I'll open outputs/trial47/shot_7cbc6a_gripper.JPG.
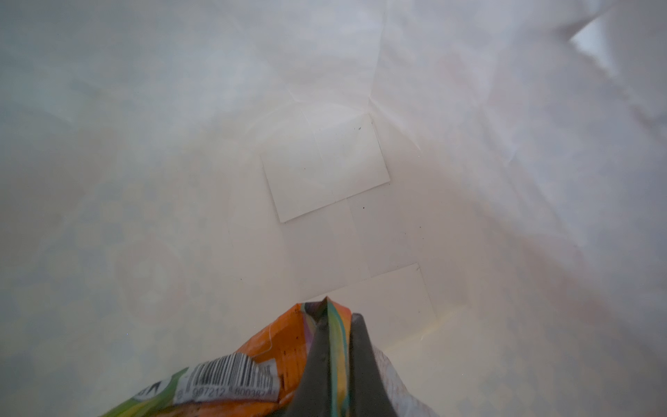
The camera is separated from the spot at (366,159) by 291 mm.
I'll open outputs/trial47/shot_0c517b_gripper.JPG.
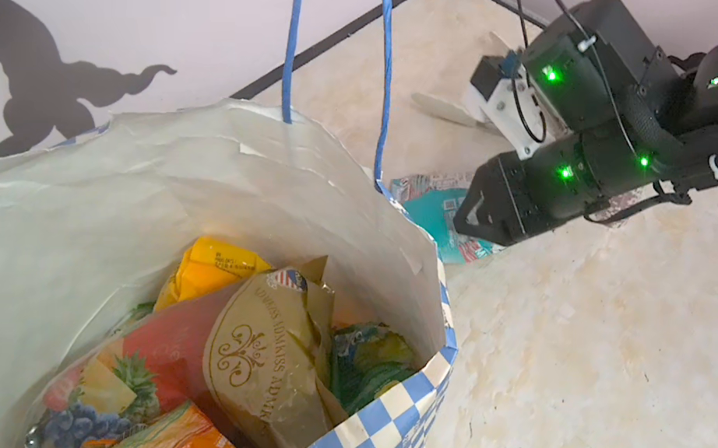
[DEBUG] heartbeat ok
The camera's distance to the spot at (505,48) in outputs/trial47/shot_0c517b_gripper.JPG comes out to 714 mm.
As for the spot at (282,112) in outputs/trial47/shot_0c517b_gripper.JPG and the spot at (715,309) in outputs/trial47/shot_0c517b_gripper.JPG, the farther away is the spot at (715,309) in outputs/trial47/shot_0c517b_gripper.JPG.
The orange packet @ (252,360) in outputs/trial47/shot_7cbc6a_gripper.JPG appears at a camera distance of 89 mm.
